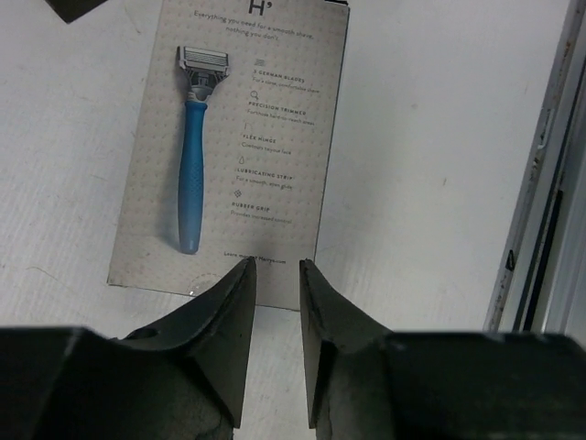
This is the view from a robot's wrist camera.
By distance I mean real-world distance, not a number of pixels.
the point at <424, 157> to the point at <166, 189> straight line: 6.8 in
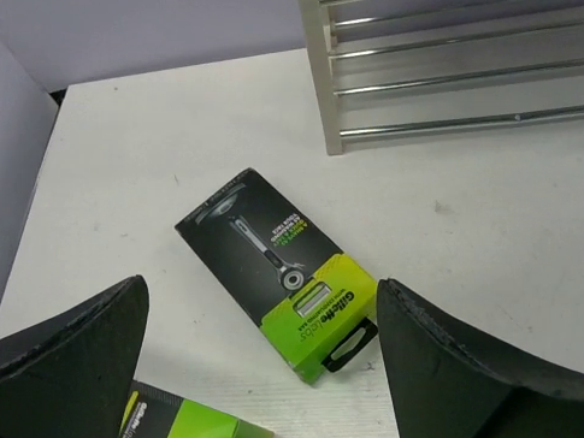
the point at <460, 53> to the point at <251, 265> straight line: 14.2 in
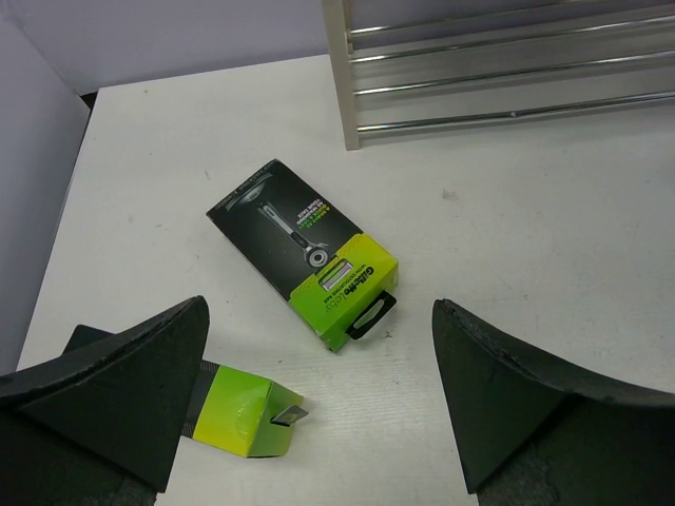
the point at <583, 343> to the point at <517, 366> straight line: 13.5 in
